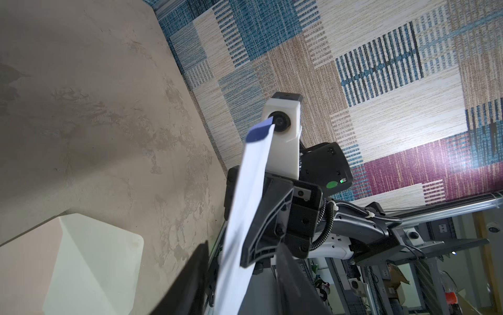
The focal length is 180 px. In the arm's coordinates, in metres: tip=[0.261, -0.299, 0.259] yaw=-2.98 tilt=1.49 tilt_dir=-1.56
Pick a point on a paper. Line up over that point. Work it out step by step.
Paper: pixel (234, 276)
Where the gripper would land: (237, 254)
Offset right in the picture: about 0.016 m
Offset up in the picture: about -0.003 m
Picture right, in the arm's axes = (cos(yaw), sin(yaw)) = (cos(-2.98), sin(-2.98)) = (-0.987, -0.161)
Picture up, in the arm's axes = (-sin(yaw), cos(yaw)) = (0.161, -0.987)
Move = offset right * picture right + offset up * picture up = 0.016 * (-0.987, -0.161) + (-0.003) * (0.161, -0.987) = (-0.016, 0.000) m
Goal = tip + move = (0.261, -0.299) + (-0.016, 0.000) = (0.245, -0.299) m
Distance to move = sqrt((-0.016)^2 + 0.000^2) = 0.016 m
Lined up to begin with (within 0.02 m)? 0.016 < 0.02, so yes
